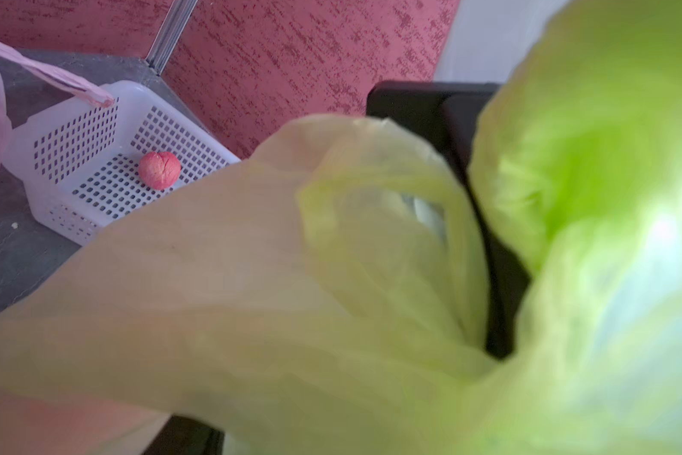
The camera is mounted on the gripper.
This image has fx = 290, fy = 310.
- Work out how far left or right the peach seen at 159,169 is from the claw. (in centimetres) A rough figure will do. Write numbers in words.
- left twenty-three centimetres
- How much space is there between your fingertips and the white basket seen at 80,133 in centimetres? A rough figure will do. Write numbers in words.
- forty-four centimetres
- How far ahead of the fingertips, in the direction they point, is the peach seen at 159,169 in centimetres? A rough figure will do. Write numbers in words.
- thirty-seven centimetres
